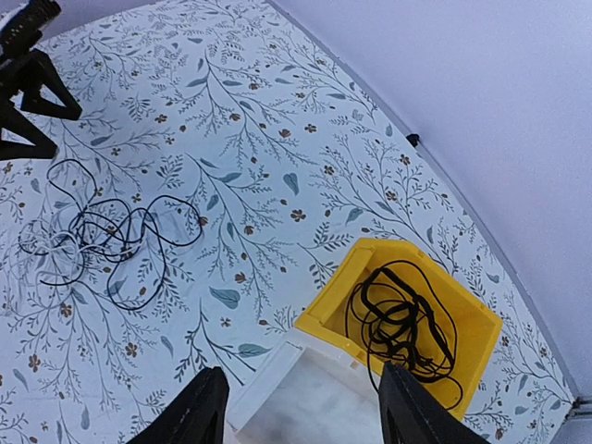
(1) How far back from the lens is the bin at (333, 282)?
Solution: roughly 11.9 inches
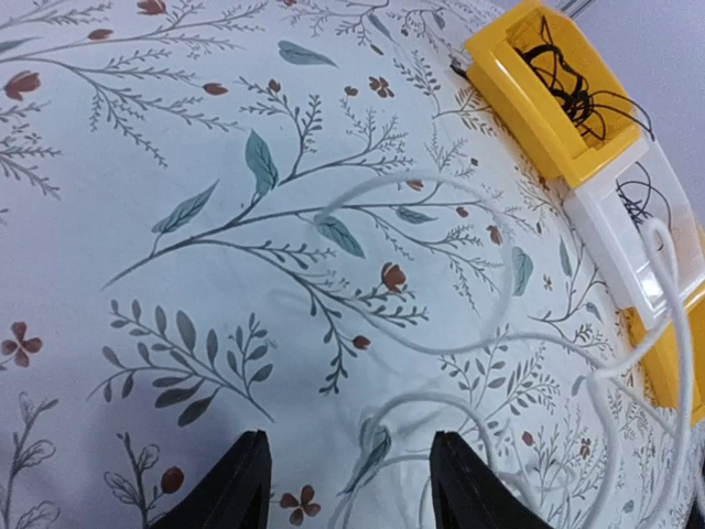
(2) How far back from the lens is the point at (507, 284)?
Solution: roughly 7.0 inches
